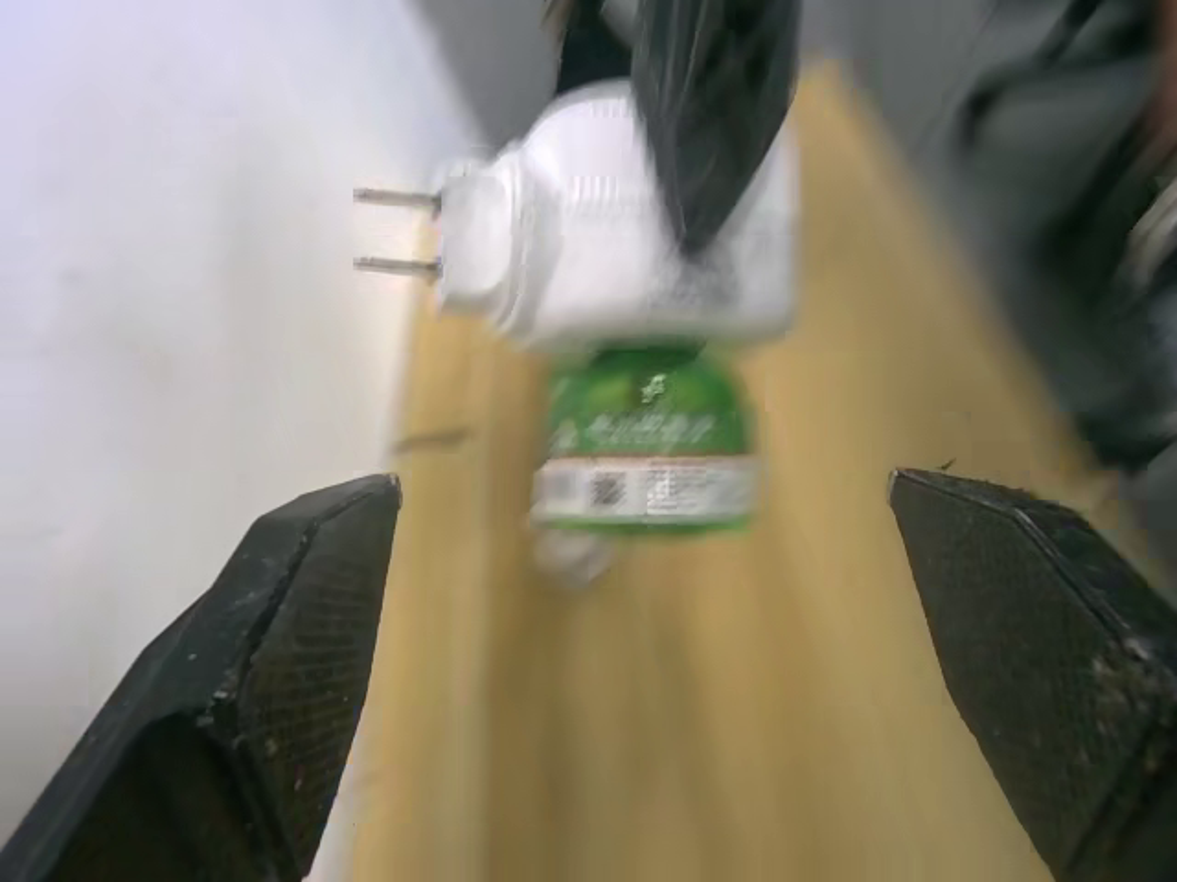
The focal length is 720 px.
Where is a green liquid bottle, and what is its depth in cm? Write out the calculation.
Position in the image: (648, 421)
Opposite edges: (644, 348), (644, 533)
Size in the image = 533 − 348 = 185 px
Real size ≈ 3.5 cm
Distance = focal length × real size ÷ size in the image = 720 × 3.5 ÷ 185 = 13.6 cm
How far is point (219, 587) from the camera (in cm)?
6.7
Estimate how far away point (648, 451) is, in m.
0.125
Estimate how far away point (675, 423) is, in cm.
12.7
